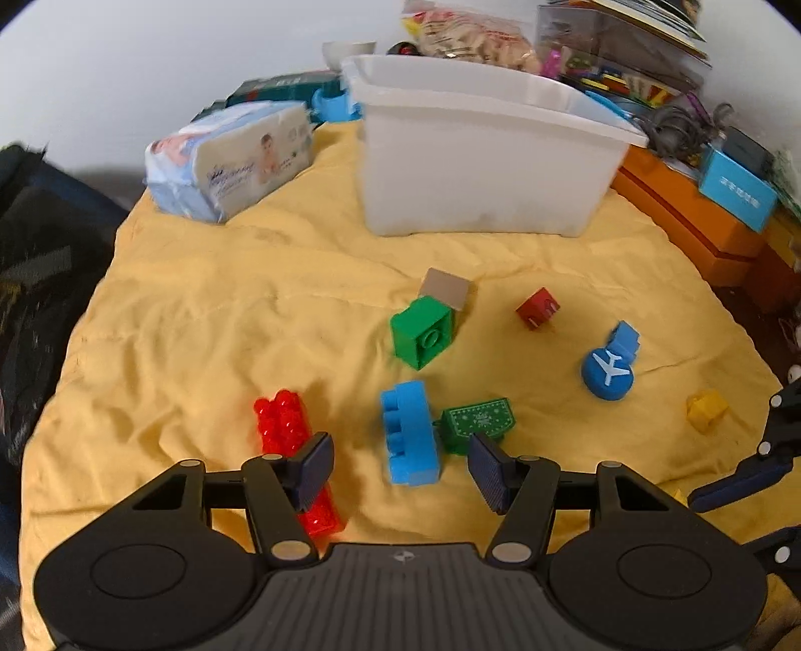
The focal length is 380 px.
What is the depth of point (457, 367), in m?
0.231
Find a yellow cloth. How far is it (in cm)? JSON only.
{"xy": [201, 319], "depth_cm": 23.3}
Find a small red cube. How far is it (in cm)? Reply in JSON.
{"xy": [540, 306], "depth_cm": 24.6}
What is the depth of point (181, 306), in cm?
24.0
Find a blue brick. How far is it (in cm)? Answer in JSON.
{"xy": [413, 450], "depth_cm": 16.9}
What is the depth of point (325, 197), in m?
0.345
